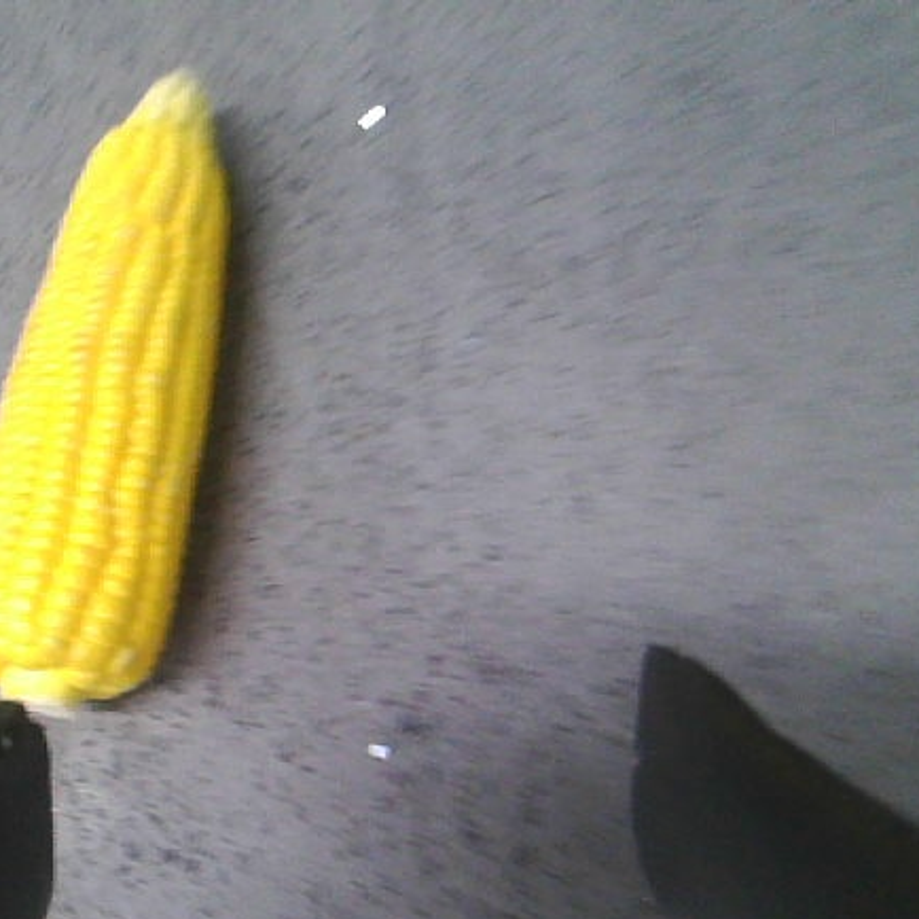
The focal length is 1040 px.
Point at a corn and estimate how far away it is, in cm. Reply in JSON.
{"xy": [64, 581], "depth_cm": 22.5}
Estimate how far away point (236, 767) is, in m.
0.249
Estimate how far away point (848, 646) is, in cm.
24.1
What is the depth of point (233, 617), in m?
0.264
